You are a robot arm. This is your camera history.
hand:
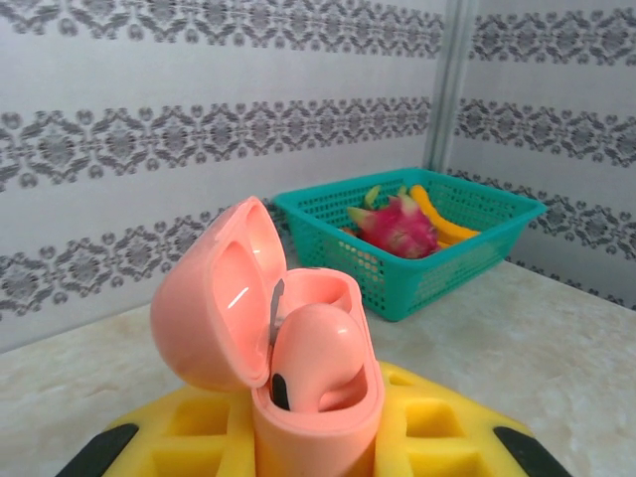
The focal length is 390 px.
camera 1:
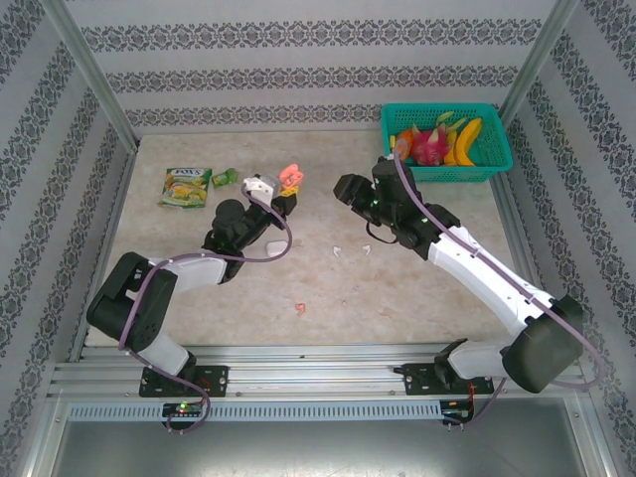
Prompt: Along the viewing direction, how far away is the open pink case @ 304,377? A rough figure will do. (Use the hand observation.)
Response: 0.06 m

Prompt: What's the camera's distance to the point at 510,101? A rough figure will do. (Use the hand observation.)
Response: 0.66 m

